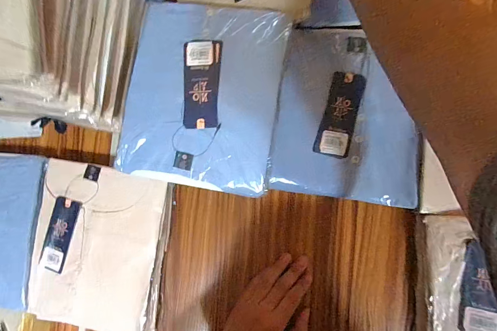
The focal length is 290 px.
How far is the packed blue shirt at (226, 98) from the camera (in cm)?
38.6
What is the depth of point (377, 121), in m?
0.41
